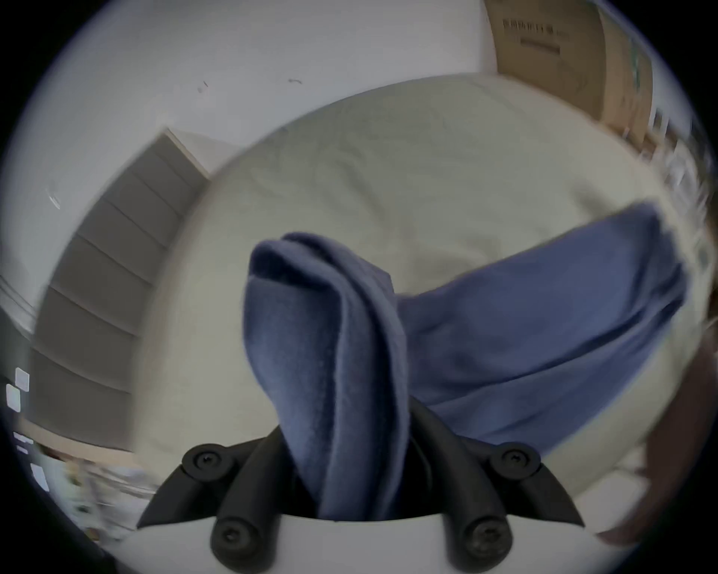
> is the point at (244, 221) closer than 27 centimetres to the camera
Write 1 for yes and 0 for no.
0
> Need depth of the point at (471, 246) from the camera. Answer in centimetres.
19.4 centimetres
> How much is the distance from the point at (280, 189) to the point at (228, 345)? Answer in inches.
12.4 inches
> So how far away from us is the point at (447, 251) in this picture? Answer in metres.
0.202 metres
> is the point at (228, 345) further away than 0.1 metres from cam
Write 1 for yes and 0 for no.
1
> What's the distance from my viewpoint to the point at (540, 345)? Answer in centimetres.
13.3 centimetres
